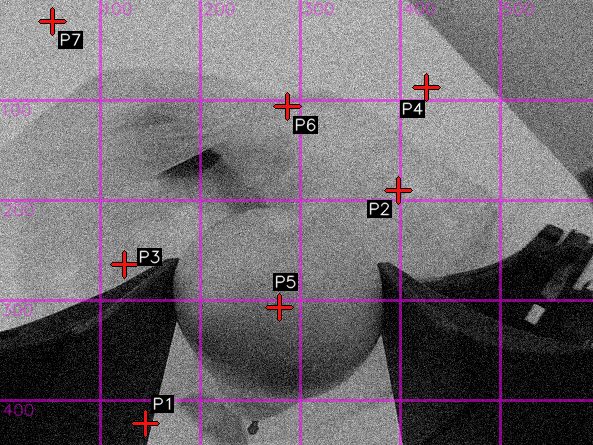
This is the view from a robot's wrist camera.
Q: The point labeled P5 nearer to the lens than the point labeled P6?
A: Yes.
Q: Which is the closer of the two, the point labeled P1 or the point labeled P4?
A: The point labeled P1.
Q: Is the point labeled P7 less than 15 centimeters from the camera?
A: No.
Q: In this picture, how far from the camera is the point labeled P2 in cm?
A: Around 39.9 centimeters.
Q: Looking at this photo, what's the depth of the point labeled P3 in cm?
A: Around 31.1 centimeters.
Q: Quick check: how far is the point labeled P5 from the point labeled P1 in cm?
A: Around 5.7 centimeters.
